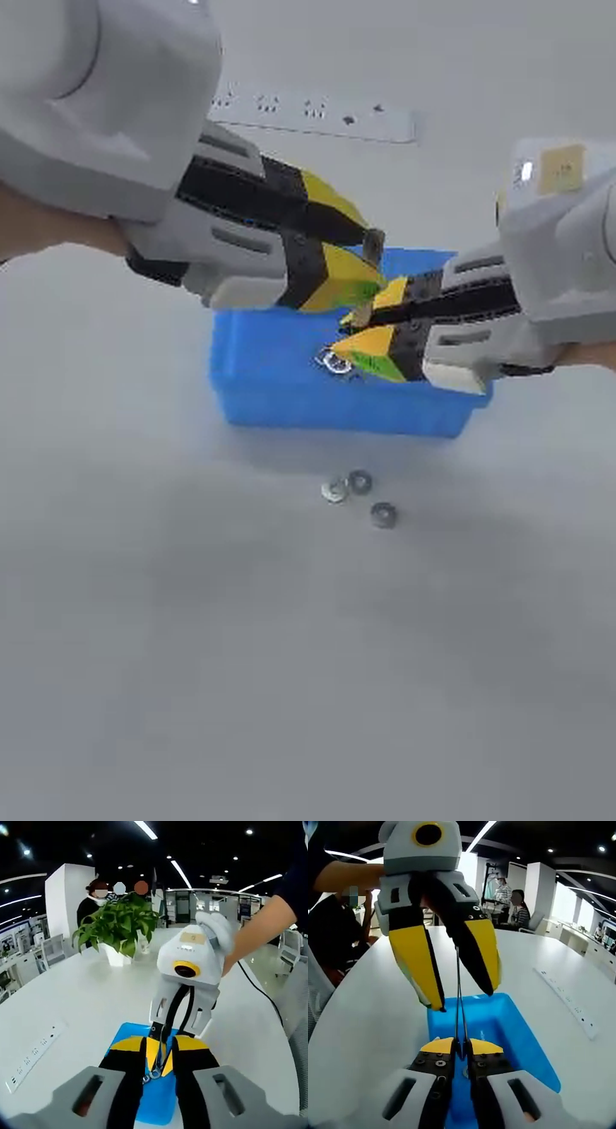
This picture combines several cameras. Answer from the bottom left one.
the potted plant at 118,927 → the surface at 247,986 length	52.9cm
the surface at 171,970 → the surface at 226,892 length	615.9cm
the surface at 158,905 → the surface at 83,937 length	162.7cm
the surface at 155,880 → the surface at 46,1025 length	186.3cm
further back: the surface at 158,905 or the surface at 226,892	the surface at 226,892
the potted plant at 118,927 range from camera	49.4cm
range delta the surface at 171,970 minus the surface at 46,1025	-14.4cm
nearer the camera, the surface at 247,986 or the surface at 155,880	the surface at 247,986
